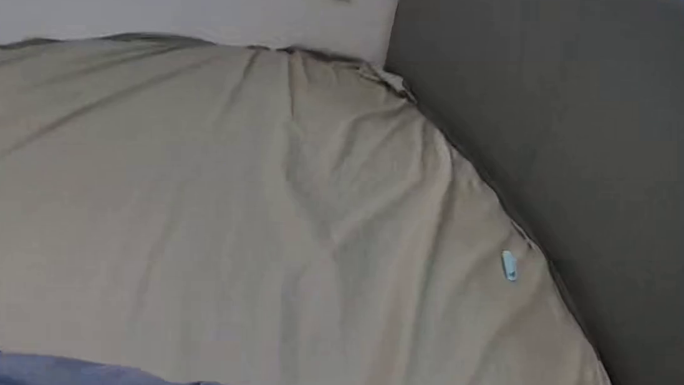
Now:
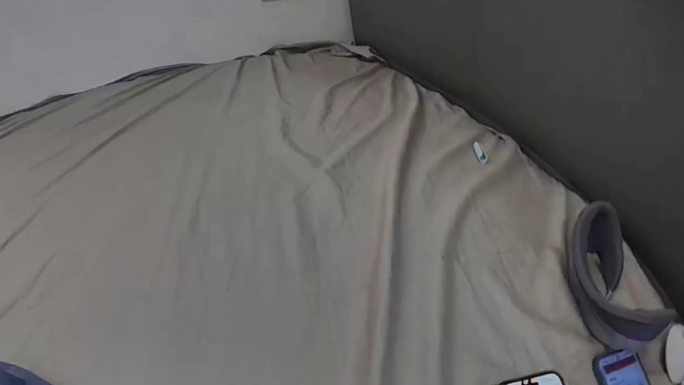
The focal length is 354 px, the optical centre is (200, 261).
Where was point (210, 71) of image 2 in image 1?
[215, 54]
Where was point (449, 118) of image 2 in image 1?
[481, 205]
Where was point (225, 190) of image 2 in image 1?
[194, 244]
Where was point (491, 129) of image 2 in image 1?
[521, 230]
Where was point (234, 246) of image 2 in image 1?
[185, 351]
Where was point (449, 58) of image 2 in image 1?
[498, 132]
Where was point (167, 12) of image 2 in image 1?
out of view
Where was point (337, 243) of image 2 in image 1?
[325, 381]
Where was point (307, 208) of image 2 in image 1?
[297, 310]
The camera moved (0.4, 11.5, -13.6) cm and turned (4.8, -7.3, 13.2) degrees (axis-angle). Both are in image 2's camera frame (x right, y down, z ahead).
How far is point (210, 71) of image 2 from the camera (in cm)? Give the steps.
In image 1: (215, 54)
Lens distortion: too large to triangulate
Depth by eye ≈ 108.0 cm
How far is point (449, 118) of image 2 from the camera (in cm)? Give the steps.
In image 1: (481, 205)
Lens distortion: too large to triangulate
Depth by eye ≈ 57.3 cm
